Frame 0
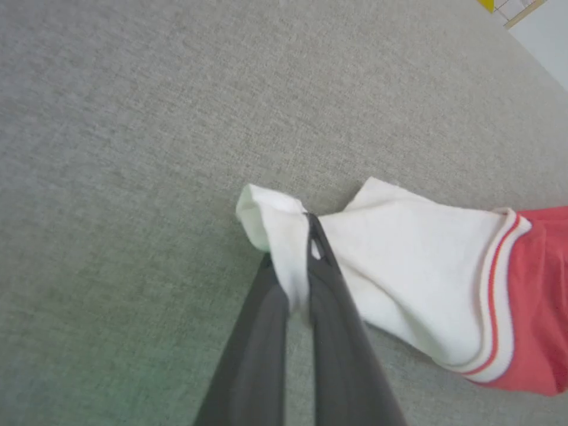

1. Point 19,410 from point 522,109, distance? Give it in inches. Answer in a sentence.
The segment joining point 19,410 and point 522,109 has a length of 13.4in.
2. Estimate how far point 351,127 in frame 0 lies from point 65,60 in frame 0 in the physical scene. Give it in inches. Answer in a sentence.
Measured in 3D, the distance from point 65,60 in frame 0 to point 351,127 in frame 0 is 5.1in.
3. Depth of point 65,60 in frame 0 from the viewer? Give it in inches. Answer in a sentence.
From the lens, point 65,60 in frame 0 is about 4.3in away.
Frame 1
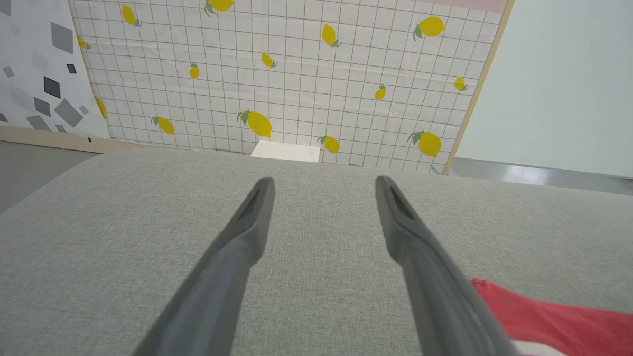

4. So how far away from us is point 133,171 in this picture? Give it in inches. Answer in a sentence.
Point 133,171 sits 14.0in from the camera.
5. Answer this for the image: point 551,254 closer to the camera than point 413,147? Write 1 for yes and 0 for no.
1
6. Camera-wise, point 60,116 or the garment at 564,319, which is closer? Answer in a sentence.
In the depth comparison of point 60,116 and the garment at 564,319, the closer one is the garment at 564,319.
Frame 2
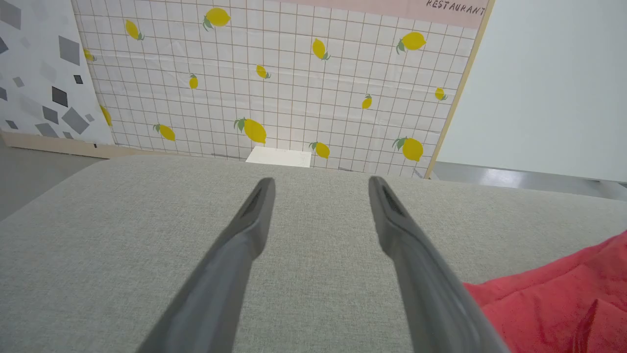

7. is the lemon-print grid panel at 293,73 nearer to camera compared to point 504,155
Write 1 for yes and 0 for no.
1
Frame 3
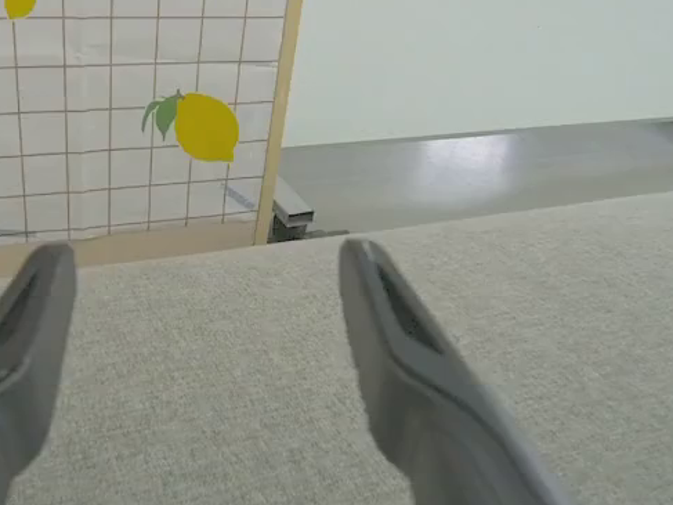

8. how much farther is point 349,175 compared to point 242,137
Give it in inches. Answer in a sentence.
Seen from the camera, point 349,175 lies further off than point 242,137 by about 15.9in.
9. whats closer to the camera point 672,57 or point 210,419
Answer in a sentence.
Of point 672,57 and point 210,419, the camera is closer to point 210,419.
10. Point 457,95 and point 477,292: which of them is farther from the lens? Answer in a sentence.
Of point 457,95 and point 477,292, the more distant from the viewpoint is point 457,95.
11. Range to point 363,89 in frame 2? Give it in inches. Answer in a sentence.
The distance between the camera and point 363,89 in frame 2 comes out to 31.7in.
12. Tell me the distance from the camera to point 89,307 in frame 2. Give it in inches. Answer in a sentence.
Point 89,307 in frame 2 sits 7.2in from the camera.
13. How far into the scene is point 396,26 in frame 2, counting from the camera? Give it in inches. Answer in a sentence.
The depth of point 396,26 in frame 2 is 27.9in.
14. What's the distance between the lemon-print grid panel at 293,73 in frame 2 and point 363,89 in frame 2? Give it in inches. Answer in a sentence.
The real-world distance between the lemon-print grid panel at 293,73 in frame 2 and point 363,89 in frame 2 is approximately 9.4in.
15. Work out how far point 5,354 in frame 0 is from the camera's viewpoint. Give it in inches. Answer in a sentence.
The z-distance from the camera to point 5,354 in frame 0 is 3.4in.
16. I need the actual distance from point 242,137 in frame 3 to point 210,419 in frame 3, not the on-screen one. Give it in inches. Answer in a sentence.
The vector from point 242,137 in frame 3 to point 210,419 in frame 3 has a length of 25.3in.
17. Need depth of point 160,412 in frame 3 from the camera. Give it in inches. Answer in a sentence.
In camera coordinates, point 160,412 in frame 3 has a depth of 7.9in.
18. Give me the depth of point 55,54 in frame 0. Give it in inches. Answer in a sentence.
Point 55,54 in frame 0 is at a depth of 4.2in.
